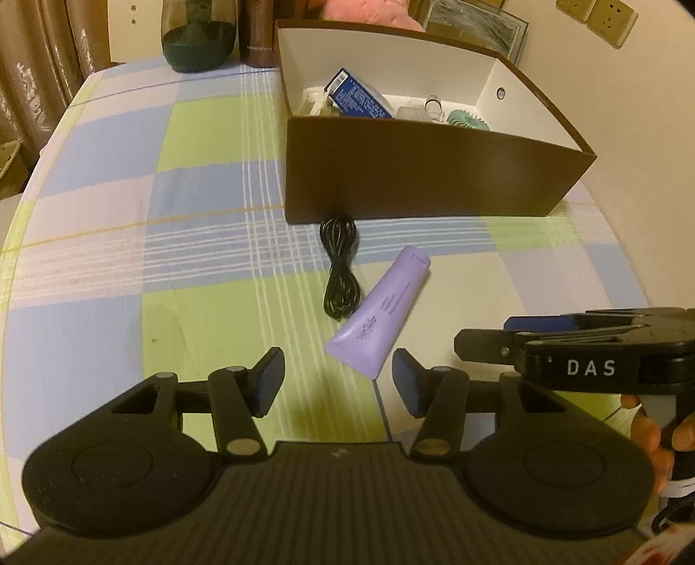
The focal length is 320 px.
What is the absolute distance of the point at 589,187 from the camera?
432 mm

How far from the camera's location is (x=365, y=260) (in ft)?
0.957

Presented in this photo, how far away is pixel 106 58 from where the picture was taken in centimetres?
80.4

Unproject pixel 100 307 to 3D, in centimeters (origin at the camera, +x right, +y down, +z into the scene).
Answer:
(-20.7, 2.7, 22.6)

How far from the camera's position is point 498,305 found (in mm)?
290

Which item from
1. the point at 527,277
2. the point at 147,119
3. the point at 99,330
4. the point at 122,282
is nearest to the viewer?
the point at 99,330

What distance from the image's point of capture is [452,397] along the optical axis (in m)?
0.081

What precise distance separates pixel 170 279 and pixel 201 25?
401mm

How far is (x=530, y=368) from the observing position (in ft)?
0.397

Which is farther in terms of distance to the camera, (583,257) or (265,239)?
(583,257)

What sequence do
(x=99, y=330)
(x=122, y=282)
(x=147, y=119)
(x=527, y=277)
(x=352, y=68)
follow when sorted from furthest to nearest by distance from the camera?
(x=352, y=68)
(x=147, y=119)
(x=527, y=277)
(x=122, y=282)
(x=99, y=330)

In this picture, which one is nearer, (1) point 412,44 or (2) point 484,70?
(1) point 412,44

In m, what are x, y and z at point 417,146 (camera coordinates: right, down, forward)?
(0.060, -0.101, 0.234)

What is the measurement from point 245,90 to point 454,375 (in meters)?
0.463

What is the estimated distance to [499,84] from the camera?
39.8 centimetres

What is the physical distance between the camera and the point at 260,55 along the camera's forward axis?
0.419 meters

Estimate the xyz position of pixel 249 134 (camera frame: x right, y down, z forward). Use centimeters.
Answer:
(-10.8, -16.9, 35.2)

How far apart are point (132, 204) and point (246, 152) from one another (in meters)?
0.138

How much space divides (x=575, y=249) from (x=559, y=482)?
421 mm

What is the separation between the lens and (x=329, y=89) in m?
0.356

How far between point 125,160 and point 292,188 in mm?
231

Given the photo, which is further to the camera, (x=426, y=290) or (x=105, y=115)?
(x=105, y=115)

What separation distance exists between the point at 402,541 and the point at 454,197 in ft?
1.017
